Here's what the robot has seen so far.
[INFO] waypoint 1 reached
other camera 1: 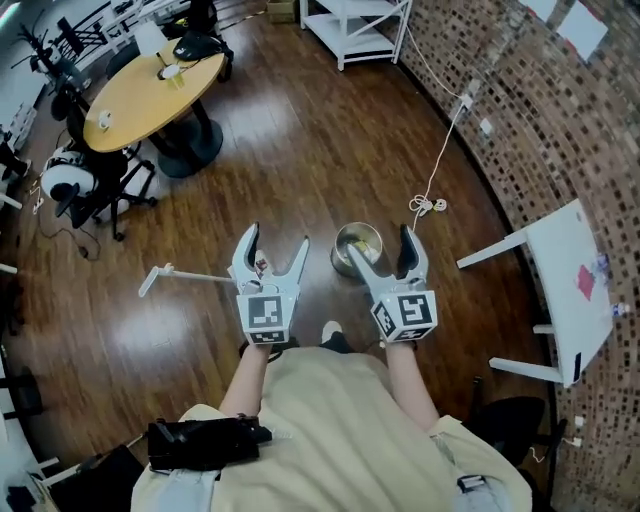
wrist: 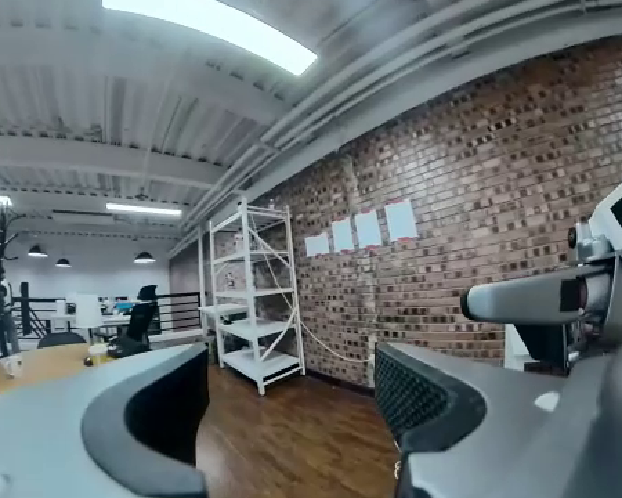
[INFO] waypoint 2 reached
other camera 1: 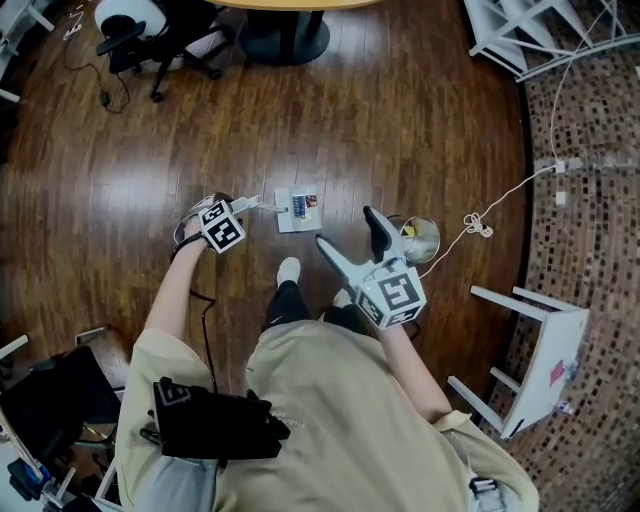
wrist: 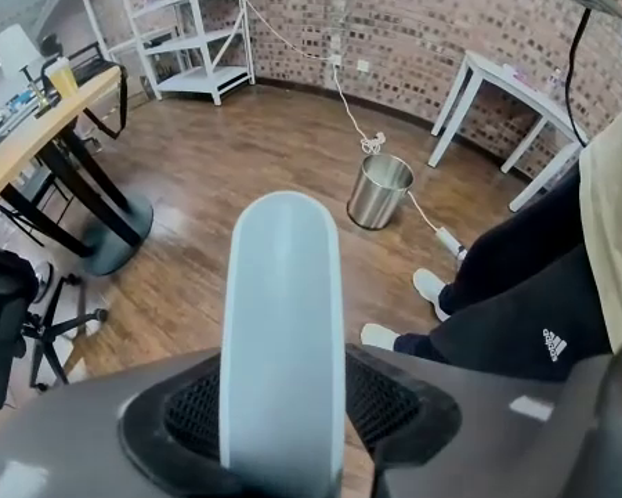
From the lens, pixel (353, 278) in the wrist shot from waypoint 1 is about 6.0 feet away.
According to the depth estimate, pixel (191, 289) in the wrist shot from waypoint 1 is 15.0 feet from the camera.
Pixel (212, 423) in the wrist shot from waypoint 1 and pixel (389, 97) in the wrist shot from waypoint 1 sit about 10.1 feet from each other.
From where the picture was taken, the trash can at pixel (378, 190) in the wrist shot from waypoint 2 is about 2.7 feet away.
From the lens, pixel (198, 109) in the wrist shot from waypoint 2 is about 5.1 feet away.
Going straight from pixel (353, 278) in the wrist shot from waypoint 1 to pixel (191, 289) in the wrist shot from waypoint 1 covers 14.2 feet.
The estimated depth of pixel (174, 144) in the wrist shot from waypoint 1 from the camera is 7.3 feet.
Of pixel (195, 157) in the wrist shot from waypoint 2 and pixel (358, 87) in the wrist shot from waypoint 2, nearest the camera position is pixel (195, 157) in the wrist shot from waypoint 2.
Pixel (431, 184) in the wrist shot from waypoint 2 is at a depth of 4.1 feet.
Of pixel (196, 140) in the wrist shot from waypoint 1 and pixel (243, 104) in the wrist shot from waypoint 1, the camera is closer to pixel (243, 104) in the wrist shot from waypoint 1.
